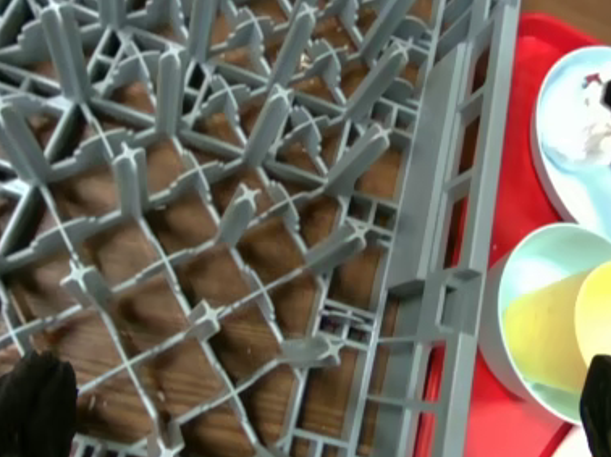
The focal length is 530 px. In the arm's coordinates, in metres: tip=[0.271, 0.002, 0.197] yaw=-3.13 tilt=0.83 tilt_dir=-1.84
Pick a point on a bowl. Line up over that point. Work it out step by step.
Bowl: at (589, 194)
Where the gripper would land: (214, 378)
Gap right in the picture: about 0.270 m
Gap up in the picture: about 0.136 m
Picture right, in the arm's axes = (cos(yaw), sin(yaw)) = (cos(-3.13), sin(-3.13)) = (-1.000, -0.012)
Picture up, in the arm's axes = (-sin(yaw), cos(yaw)) = (0.012, -1.000)
Move = gap right * picture right + gap up * picture up = 0.270 * (-1.000, -0.012) + 0.136 * (0.012, -1.000) = (-0.268, -0.139) m
Target = tip + move = (0.271, 0.002) + (-0.268, -0.139) = (0.003, -0.137) m
Length of the move = sqrt((-0.268)^2 + (-0.139)^2) = 0.302 m
Lined up to begin with (within 0.02 m)? 0.302 >= 0.02, so no
